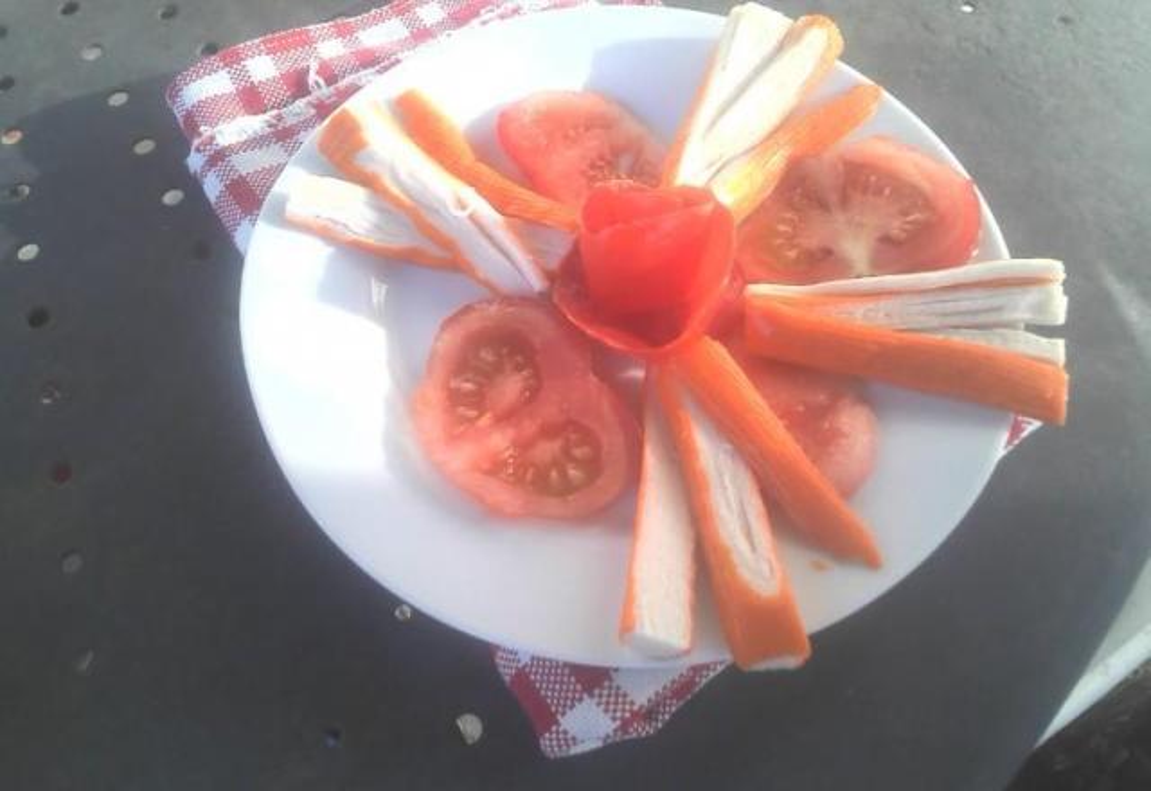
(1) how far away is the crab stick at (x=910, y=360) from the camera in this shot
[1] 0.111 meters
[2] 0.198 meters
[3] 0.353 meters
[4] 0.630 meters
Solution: 3
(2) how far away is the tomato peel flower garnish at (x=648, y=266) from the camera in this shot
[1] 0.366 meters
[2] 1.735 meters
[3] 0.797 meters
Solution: 1
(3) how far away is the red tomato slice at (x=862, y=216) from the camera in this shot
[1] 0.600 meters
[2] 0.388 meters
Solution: 2
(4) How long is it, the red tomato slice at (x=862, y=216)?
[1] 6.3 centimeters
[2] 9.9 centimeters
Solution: 1
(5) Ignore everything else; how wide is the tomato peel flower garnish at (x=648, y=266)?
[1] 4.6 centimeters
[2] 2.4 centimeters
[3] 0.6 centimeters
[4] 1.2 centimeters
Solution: 1
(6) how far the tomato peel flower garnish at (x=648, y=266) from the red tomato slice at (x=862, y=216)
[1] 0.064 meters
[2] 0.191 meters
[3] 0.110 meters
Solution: 1
